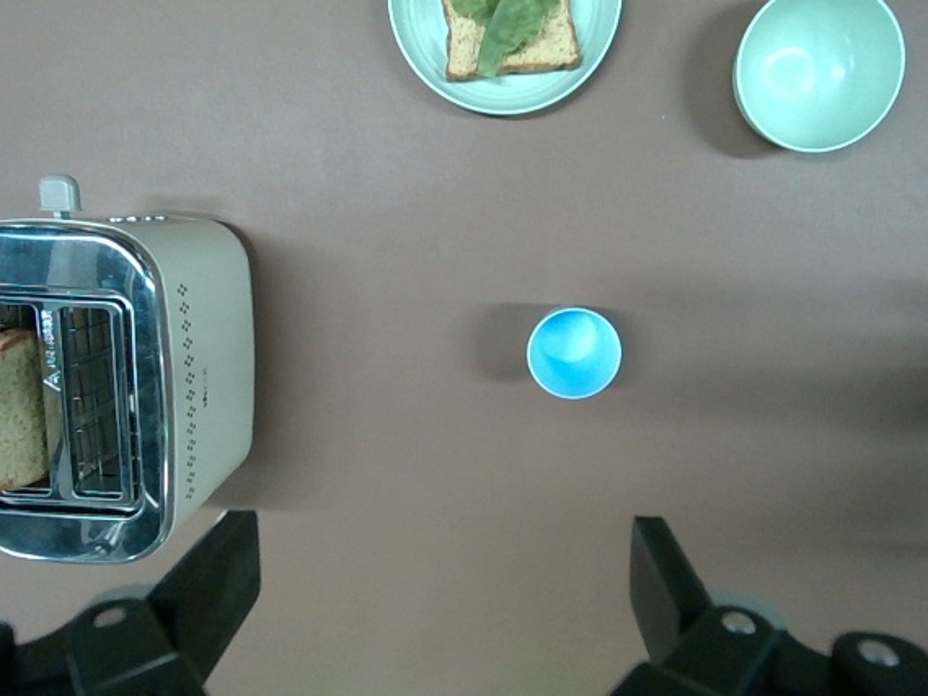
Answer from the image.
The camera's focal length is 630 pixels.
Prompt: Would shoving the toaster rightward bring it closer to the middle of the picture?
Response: Yes

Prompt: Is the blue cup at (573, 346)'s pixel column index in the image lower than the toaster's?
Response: No

